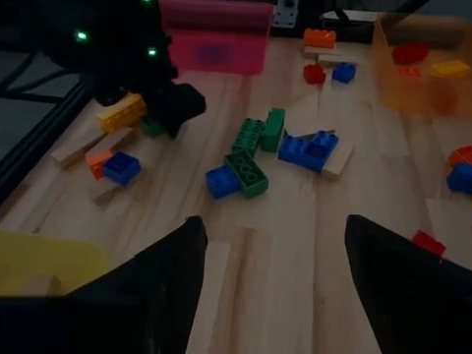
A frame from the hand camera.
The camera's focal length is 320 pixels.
Someone faces the lens and wants the long wooden block near x=69, y=152. Starting from the plain wooden block near x=333, y=166, which way should they reach, their right or left?
a. left
b. right
b
Should a gripper that must stay clear of the blue brick near x=222, y=181 avoid moving left from the plain wooden block near x=333, y=166, as seen by the camera?
a. yes
b. no
a
Would sliding the long wooden block near x=69, y=152 a little leftward in the image bring it nearer to the blue brick near x=222, y=181?
a. yes
b. no
b
